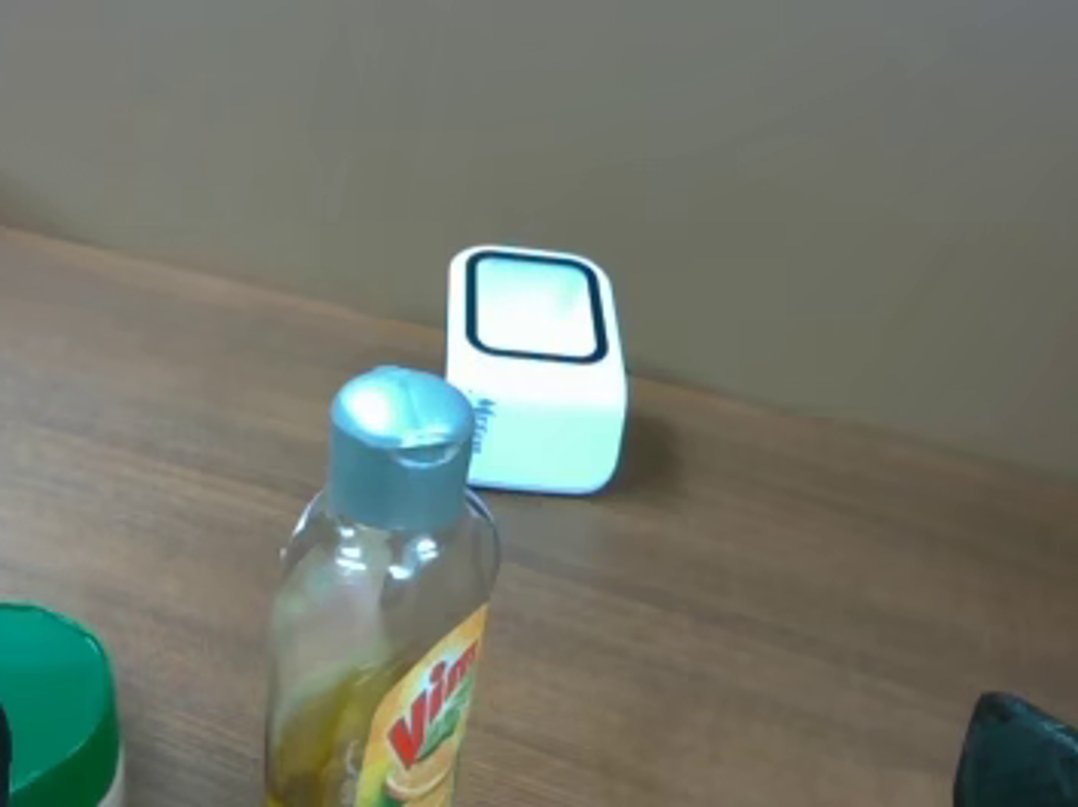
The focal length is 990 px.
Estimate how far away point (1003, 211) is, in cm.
53.5
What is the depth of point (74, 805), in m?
0.218
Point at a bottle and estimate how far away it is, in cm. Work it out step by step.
Pixel: (394, 546)
Edge pixels: (272, 637), (477, 668)
Size in pixels = √((477 − 272)² + (668 − 637)²) = 207 px
Actual size ≈ 4.7 cm
Distance from the camera = focal length × actual size ÷ size in pixels = 990 × 4.7 ÷ 207 = 22.5 cm
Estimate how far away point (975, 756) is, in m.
0.092
